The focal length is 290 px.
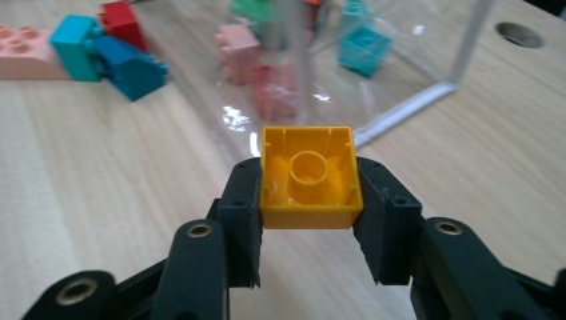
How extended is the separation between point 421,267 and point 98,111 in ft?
0.687

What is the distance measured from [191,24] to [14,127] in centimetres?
15.6

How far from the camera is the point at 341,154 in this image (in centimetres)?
9.2

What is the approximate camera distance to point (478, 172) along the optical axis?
196 millimetres

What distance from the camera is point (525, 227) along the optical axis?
0.175m

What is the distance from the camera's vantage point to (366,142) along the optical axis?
199mm

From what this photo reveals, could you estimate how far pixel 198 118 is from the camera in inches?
7.84

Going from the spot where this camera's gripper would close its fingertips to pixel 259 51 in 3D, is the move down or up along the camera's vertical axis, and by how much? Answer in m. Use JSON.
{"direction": "up", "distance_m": 0.083}

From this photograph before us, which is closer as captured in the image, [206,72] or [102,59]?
[102,59]

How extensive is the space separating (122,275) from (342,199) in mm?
116

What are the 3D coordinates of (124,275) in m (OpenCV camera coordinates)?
(-0.075, 0.055, 0.138)

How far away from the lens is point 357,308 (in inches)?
5.52

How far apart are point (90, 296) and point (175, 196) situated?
0.386 ft

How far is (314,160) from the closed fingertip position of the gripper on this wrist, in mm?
29

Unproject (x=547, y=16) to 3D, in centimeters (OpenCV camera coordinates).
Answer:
(31.4, -17.0, 34.4)

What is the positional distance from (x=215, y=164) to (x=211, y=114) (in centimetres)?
4.3

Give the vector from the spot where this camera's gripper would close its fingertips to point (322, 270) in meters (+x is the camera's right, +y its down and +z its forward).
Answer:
(0.012, 0.050, 0.037)

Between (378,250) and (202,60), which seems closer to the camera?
(378,250)

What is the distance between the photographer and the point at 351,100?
223 millimetres

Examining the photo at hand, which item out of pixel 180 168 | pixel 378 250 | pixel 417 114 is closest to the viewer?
pixel 378 250

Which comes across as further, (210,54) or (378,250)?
(210,54)

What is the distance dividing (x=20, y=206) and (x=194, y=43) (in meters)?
0.167

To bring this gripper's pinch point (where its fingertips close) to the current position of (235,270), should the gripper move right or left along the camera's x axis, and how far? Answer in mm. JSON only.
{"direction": "left", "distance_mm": 20}

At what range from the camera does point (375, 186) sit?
2.99 inches

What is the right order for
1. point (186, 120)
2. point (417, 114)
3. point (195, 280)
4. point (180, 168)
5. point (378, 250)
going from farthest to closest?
1. point (417, 114)
2. point (186, 120)
3. point (180, 168)
4. point (378, 250)
5. point (195, 280)

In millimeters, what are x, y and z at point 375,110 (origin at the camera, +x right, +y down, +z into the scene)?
(70, -38, 220)

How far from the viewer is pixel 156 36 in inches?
9.71
